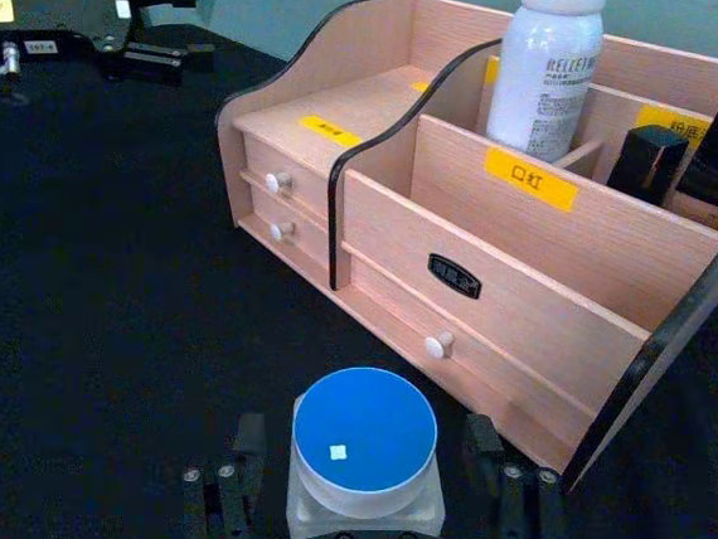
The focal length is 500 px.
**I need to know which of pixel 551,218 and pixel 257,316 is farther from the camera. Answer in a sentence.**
It would be pixel 257,316.

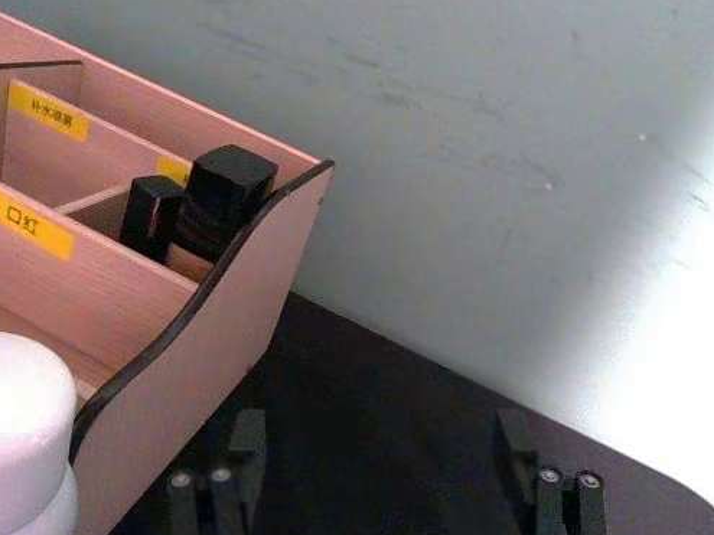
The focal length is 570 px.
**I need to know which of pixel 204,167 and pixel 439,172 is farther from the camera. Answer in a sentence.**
It would be pixel 439,172.

